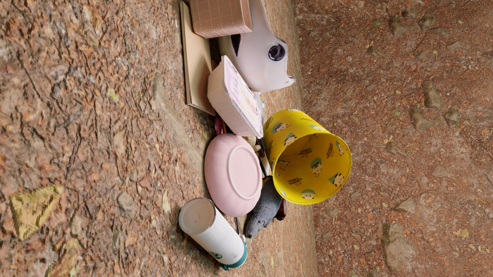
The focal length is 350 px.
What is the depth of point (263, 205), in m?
1.04
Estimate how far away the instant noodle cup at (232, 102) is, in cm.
79.6
